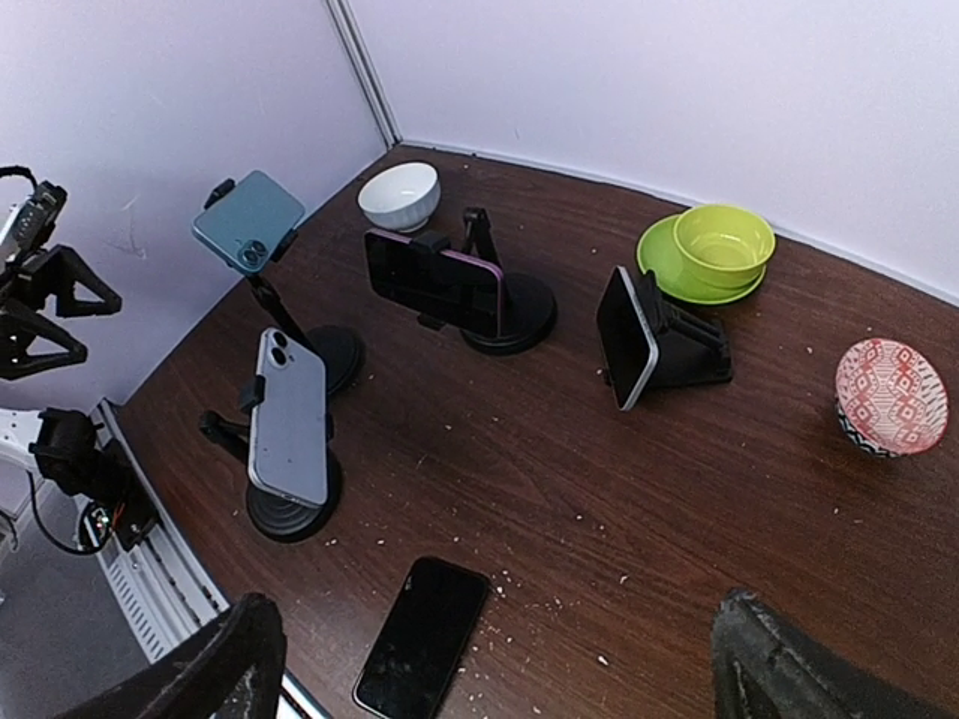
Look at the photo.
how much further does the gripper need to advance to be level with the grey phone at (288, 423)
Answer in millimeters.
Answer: about 251 mm
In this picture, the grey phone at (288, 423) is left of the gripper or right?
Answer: left
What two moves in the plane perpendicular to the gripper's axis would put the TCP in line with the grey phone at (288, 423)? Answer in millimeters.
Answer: 153 mm left, 106 mm down
